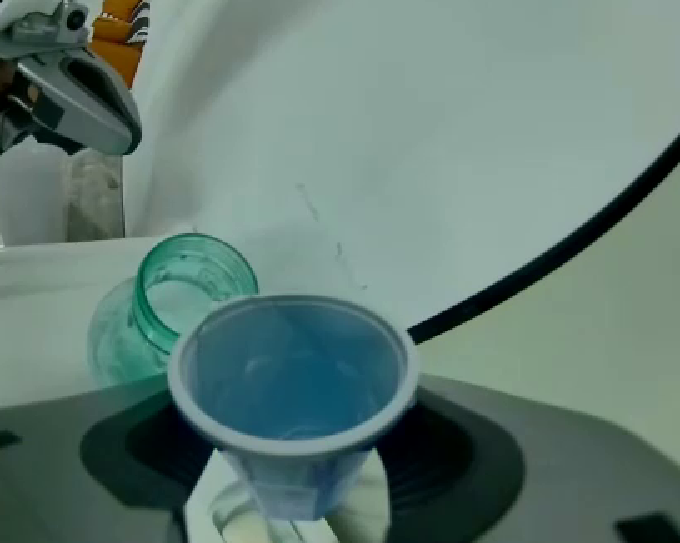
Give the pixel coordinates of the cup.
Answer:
(292, 393)

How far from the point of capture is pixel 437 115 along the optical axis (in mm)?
145

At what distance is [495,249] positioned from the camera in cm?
13.6

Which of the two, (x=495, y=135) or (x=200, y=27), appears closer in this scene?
(x=495, y=135)

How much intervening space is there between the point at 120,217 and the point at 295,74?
1.034 metres

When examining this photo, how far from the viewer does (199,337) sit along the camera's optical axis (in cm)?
7.8

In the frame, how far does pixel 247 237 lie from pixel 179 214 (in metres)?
0.265

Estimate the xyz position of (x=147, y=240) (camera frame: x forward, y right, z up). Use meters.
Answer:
(0.295, -0.277, 0.040)

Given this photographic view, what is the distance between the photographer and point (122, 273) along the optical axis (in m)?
0.264

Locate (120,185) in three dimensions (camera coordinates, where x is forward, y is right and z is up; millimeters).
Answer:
(817, -972, 375)

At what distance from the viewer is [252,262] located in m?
0.274

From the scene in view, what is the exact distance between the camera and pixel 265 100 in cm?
24.2

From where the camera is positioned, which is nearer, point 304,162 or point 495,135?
point 495,135

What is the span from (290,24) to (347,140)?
0.619 feet

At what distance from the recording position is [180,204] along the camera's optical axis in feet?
1.355

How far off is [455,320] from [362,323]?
0.321ft

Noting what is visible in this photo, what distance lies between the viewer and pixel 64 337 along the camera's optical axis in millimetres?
181

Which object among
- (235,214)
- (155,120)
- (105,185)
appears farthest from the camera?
(105,185)
